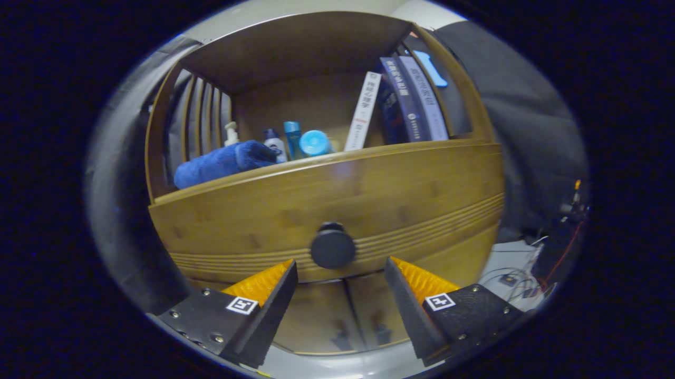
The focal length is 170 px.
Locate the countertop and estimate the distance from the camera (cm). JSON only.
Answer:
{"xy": [316, 158], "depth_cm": 15.7}

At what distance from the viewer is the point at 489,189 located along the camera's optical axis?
18.2 cm

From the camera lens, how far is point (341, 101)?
0.47m

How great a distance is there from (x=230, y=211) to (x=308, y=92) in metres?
0.51

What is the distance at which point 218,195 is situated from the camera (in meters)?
0.14

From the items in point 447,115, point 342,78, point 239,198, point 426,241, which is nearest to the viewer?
point 239,198

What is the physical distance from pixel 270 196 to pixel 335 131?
1.351 ft

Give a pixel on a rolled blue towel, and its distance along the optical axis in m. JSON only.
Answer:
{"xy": [223, 162], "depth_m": 0.202}

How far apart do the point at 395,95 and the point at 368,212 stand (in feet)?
0.98

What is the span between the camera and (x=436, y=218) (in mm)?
174

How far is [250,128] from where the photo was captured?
458 millimetres

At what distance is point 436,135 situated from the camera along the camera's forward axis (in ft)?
0.88

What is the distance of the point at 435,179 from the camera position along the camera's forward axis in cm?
16.7

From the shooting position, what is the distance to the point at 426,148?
161mm

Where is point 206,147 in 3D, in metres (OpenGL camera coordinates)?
(-0.320, 0.133, -0.300)

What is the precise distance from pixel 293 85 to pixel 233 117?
0.776 feet

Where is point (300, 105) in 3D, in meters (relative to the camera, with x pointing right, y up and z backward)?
(-0.130, 0.332, -0.463)

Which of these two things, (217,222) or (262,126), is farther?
(262,126)

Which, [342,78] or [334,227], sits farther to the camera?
[342,78]

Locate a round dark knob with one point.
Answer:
(332,247)
